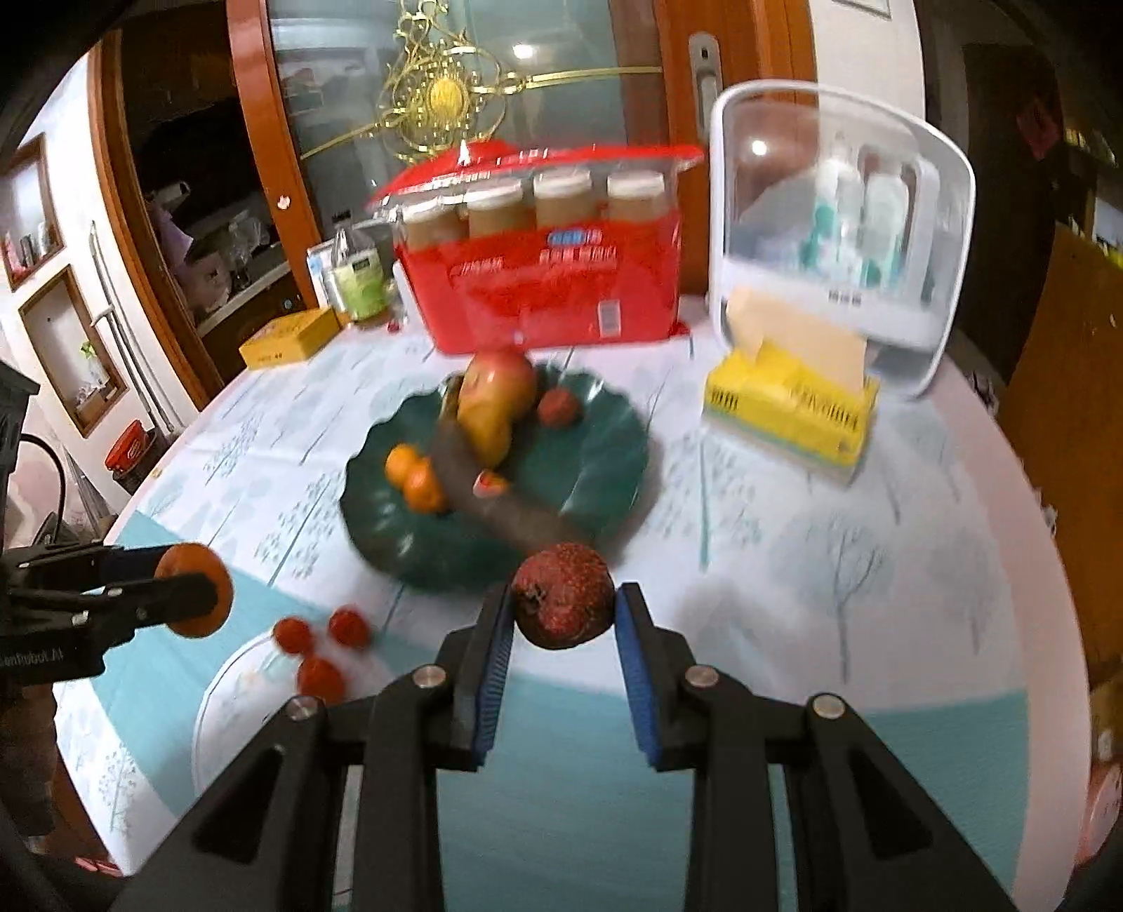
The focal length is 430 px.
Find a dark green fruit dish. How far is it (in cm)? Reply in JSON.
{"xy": [597, 450], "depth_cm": 33.4}
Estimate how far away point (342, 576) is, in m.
0.287
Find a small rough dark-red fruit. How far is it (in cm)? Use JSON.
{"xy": [562, 595], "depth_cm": 11.5}
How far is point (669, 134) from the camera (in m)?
0.396
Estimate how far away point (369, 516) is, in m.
0.303
